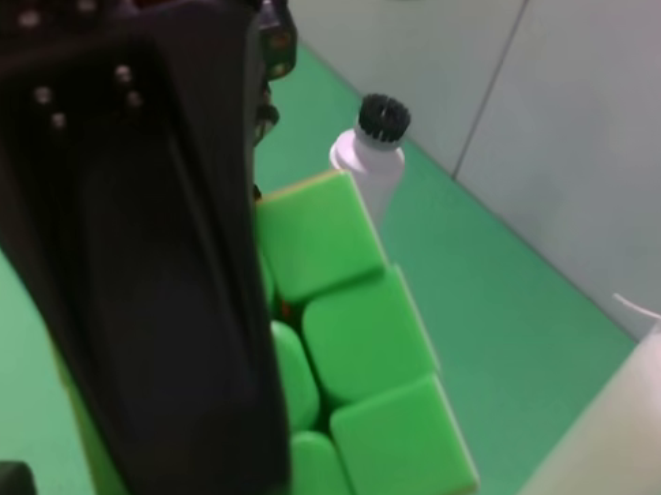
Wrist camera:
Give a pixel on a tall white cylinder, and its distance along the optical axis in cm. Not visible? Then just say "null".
(622, 462), 33.6 cm

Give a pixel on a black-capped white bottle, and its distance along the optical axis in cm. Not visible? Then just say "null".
(370, 156), 42.8 cm

